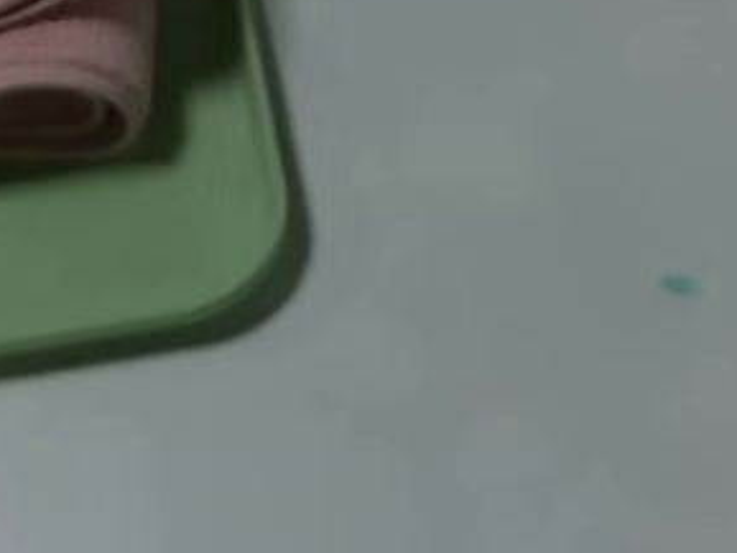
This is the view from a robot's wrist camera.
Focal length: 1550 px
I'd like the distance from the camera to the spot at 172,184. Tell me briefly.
Close to 40.1 centimetres.

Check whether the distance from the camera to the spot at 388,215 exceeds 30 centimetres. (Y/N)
Y

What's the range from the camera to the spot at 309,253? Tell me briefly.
It's about 39.4 centimetres away.

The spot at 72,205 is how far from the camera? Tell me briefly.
About 39.9 centimetres.

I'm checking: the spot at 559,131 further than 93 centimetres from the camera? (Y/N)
N

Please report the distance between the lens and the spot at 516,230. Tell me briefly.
39.7 centimetres, roughly.

